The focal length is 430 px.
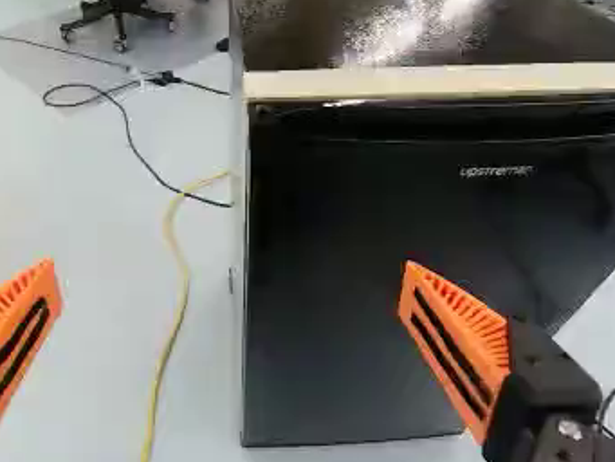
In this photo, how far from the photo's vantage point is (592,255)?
578 millimetres

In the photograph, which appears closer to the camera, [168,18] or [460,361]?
[460,361]

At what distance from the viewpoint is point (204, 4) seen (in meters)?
2.64

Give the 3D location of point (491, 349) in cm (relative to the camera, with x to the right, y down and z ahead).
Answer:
(5.3, 3.4, 14.4)

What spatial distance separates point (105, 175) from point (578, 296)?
133.9 cm

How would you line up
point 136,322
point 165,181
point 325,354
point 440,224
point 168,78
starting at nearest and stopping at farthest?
1. point 440,224
2. point 325,354
3. point 136,322
4. point 165,181
5. point 168,78

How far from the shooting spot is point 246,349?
2.089ft

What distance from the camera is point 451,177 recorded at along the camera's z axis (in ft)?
1.44

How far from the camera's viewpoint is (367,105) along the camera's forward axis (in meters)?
0.39

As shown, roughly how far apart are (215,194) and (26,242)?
1.987 feet

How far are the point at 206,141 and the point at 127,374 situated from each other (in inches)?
36.66

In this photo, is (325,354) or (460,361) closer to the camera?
(460,361)

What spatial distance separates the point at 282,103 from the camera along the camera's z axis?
0.37m

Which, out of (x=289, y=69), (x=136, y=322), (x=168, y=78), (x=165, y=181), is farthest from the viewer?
(x=168, y=78)

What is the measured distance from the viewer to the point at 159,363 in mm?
1007

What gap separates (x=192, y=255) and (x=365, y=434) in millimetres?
624

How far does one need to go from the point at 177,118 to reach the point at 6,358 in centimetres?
171.8

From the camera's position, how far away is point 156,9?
2469 mm

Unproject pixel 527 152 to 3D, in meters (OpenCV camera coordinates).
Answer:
(0.199, -0.074, 0.431)

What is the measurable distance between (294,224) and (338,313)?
0.18 metres

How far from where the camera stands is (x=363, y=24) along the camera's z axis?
50.5 centimetres

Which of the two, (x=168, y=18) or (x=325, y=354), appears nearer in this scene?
(x=325, y=354)

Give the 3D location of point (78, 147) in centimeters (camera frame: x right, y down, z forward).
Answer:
(-87.2, -31.5, 150.2)
